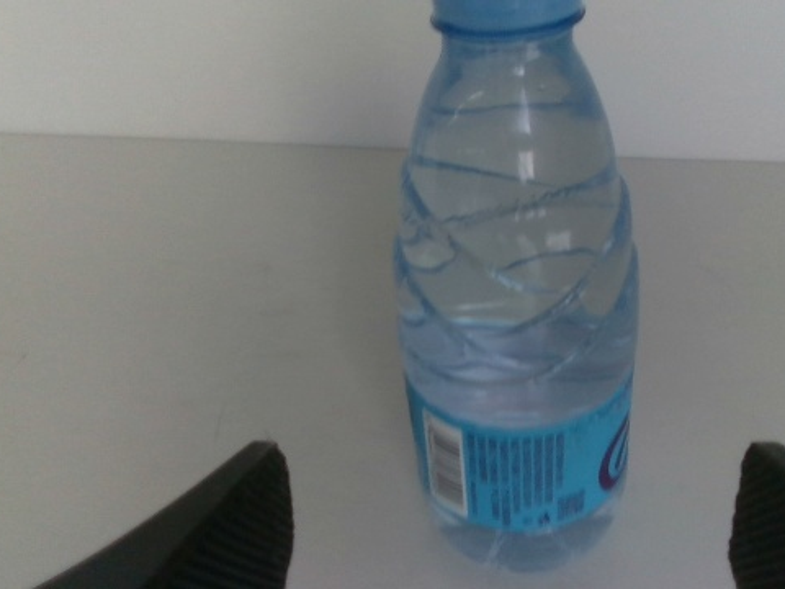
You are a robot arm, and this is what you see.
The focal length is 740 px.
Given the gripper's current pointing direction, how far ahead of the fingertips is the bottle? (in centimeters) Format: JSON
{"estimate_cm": 6.8}
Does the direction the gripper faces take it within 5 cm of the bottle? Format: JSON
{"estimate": true}
